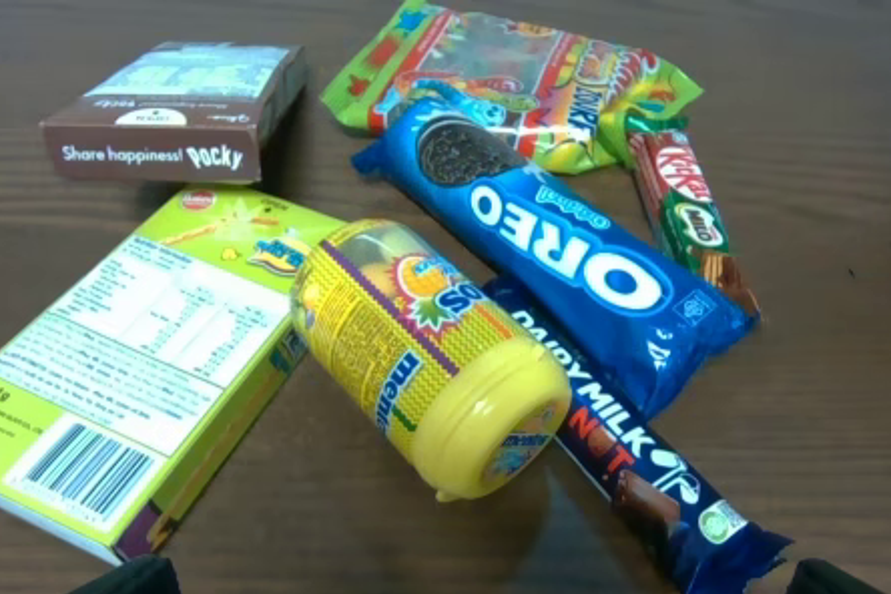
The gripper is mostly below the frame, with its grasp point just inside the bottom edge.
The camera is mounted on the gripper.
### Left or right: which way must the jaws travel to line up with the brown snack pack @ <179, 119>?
Left, no doubt.

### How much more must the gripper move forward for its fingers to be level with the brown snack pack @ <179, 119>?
It's 18.9 cm.

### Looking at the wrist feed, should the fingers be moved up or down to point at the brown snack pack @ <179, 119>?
I'd say up.

